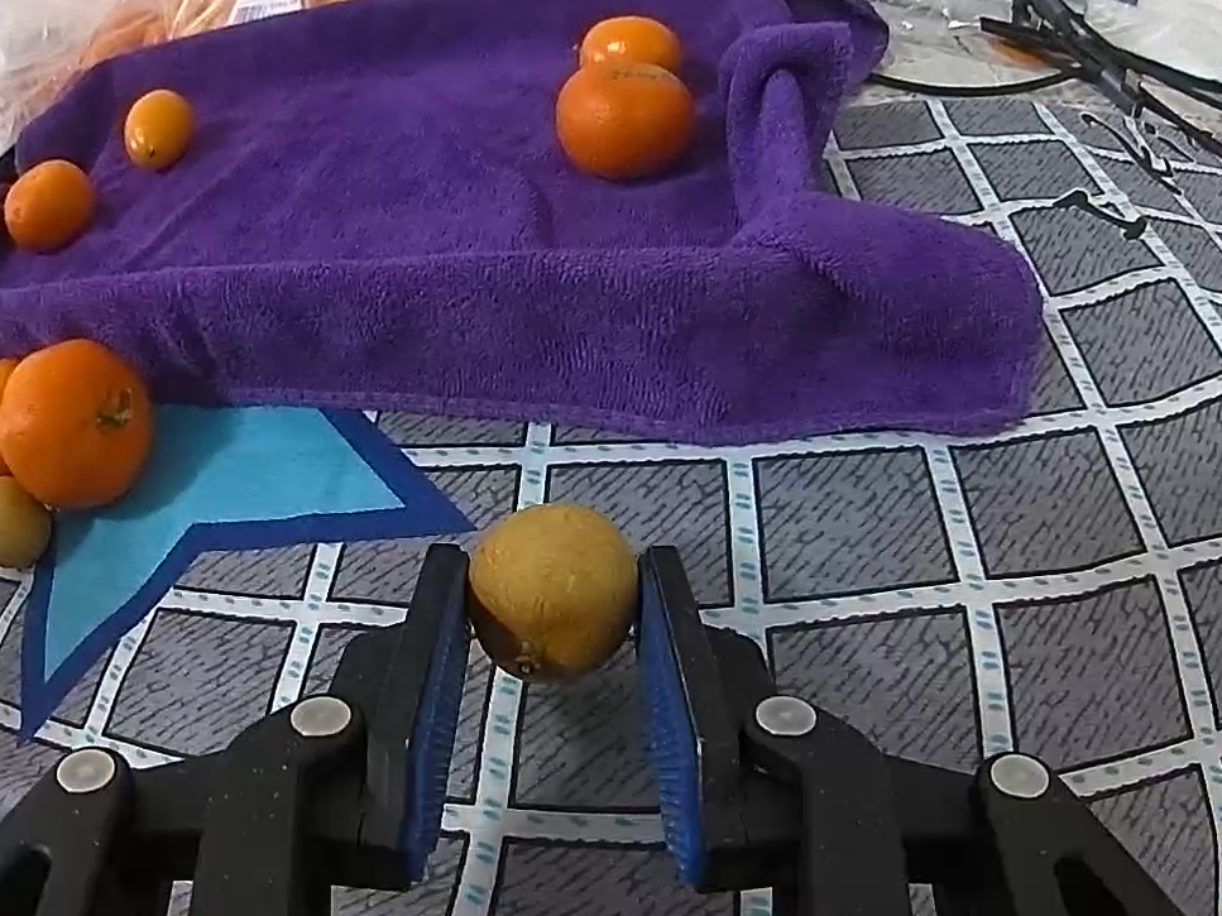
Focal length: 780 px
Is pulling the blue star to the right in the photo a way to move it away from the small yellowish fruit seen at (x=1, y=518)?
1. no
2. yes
2
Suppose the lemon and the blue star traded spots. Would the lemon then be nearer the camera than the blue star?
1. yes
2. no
2
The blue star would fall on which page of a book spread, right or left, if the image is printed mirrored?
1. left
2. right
2
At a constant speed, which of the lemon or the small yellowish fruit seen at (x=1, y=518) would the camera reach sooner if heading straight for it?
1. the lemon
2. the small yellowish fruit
1
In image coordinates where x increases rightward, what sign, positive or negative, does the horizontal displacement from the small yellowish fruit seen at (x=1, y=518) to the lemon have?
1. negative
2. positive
2
